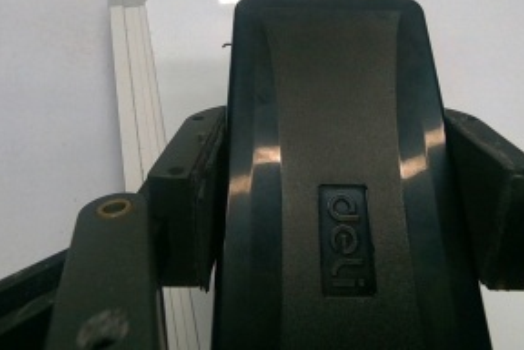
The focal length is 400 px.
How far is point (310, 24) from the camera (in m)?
0.101
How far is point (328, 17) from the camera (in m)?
0.103
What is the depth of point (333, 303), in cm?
7.1
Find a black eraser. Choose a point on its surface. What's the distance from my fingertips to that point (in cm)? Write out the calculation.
Where the fingertips would meet: pixel (322, 138), depth ≈ 11.2 cm
Black eraser: pixel (339, 186), depth ≈ 8.1 cm
Forward = object depth − fingertip depth = 8.1 − 11.2 = -3.1 cm
Right of the fingertips ≈ 0.1 cm
Down from the fingertips ≈ 0.9 cm
Total distance = √(forward² + right² + down²) = √((-3.1)² + 0.1² + 0.9²) = 3.2 cm
